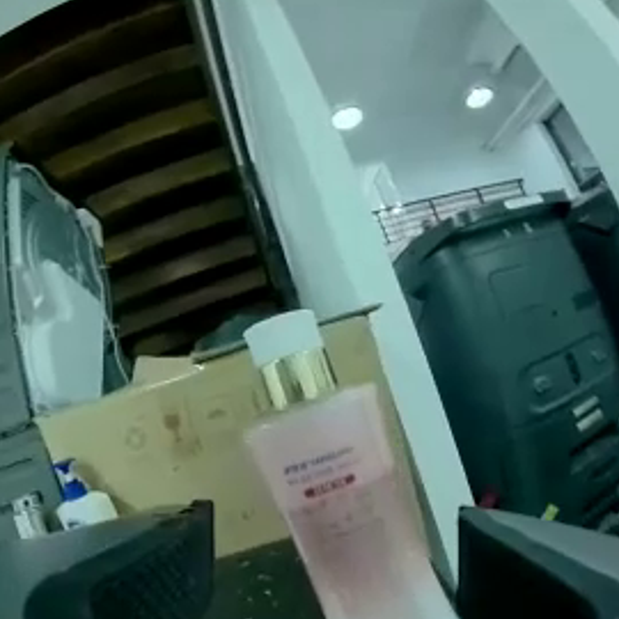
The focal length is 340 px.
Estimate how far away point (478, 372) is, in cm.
84.9
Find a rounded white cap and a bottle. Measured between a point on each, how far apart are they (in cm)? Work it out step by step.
Rounded white cap: at (287, 335), depth ≈ 16.3 cm
Bottle: at (322, 452), depth ≈ 15.1 cm
Offset across the image ≈ 5.5 cm
Depth offset = 16.3 − 15.1 = 1.2 cm
Straight-line distance = √(offset across the image² + depth offset²) = √(5.5² + 1.2²) = 5.6 cm
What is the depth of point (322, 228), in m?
0.81
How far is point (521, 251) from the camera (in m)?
0.85
